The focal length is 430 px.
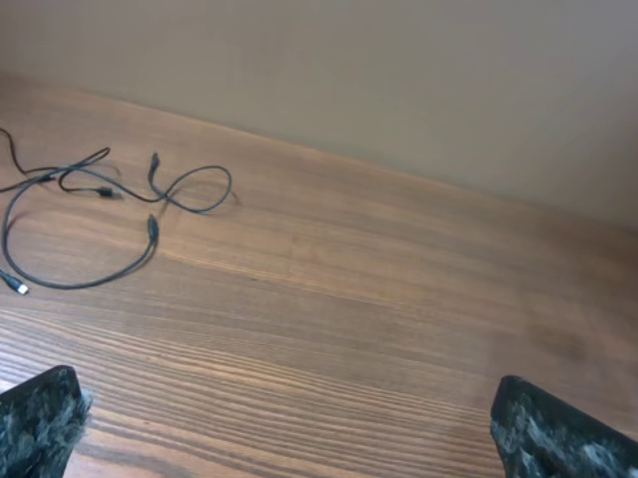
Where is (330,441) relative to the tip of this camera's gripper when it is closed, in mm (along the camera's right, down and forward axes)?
(17, 162, 321)

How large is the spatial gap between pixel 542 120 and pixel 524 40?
0.16 m

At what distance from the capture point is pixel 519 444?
0.09 m

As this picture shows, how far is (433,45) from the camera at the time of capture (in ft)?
2.42

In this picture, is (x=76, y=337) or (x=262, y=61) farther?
(x=262, y=61)

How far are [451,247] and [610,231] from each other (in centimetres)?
44.6

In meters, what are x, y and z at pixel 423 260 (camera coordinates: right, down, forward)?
(0.159, 0.034, 0.674)

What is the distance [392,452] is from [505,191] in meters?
0.67

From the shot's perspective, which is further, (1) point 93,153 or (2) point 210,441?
(1) point 93,153

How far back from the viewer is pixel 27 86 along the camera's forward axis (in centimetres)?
72.6

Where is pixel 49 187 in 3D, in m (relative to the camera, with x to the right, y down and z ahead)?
(-0.364, -0.069, 0.559)

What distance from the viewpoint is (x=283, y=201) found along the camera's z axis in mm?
687

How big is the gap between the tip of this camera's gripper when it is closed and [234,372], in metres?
0.37

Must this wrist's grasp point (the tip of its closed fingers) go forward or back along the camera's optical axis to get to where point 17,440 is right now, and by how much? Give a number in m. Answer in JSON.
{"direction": "back", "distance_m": 0.024}

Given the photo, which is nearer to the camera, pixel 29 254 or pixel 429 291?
pixel 29 254

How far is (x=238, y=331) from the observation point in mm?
478

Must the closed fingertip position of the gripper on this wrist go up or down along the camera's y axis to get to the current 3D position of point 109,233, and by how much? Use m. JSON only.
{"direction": "up", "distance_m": 0.042}

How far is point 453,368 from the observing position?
0.53 meters

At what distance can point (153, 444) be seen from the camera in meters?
0.36

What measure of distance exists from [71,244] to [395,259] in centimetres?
44.1

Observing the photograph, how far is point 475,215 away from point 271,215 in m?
0.40

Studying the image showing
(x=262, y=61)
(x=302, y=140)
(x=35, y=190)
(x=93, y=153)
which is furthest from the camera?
(x=302, y=140)

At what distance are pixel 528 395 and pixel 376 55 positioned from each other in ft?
2.46

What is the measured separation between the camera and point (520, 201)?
926mm

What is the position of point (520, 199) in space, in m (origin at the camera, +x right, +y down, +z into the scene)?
(0.422, -0.083, 0.932)

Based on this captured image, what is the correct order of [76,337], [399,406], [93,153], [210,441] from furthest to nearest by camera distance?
[93,153] → [399,406] → [76,337] → [210,441]

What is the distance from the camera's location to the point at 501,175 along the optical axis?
900 mm
